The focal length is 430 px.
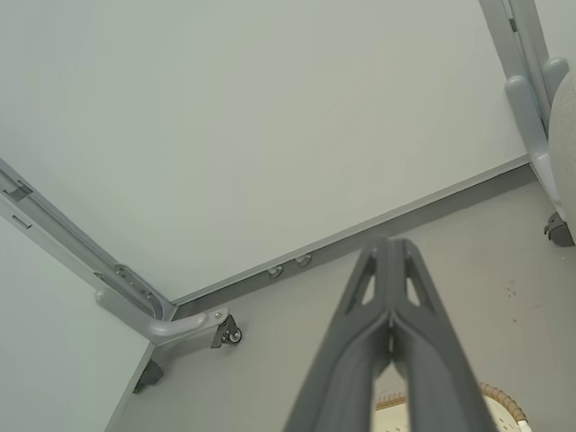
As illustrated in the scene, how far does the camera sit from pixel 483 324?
0.659 m

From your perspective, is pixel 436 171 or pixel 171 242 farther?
pixel 171 242

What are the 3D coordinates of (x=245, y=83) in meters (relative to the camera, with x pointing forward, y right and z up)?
(0.829, -0.072, 0.243)

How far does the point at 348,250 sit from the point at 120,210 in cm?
53.9

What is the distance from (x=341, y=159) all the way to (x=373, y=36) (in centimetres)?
24.2

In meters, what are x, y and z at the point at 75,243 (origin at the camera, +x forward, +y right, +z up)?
(1.113, -0.493, -0.067)

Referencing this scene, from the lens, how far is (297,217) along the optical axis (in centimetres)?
98.7

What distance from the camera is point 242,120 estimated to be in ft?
2.861

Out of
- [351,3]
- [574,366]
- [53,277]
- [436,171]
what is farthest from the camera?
[53,277]

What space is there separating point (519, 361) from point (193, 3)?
78.0 centimetres

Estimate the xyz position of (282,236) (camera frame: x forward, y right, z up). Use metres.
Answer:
(1.026, -0.010, -0.047)

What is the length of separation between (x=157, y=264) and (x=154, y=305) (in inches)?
5.24

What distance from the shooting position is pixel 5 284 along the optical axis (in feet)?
2.981

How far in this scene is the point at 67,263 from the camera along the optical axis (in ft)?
3.385

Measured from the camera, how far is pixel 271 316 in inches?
41.59

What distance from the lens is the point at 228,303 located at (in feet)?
4.029

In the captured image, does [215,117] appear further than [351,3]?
Yes

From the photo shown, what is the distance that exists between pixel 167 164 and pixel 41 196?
0.332 m

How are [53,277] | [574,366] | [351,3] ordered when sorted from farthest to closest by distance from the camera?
[53,277]
[351,3]
[574,366]

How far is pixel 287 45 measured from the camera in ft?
2.535

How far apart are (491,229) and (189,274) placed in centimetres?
75.7

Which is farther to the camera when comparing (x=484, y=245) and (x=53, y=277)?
(x=53, y=277)

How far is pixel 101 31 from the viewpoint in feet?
2.723
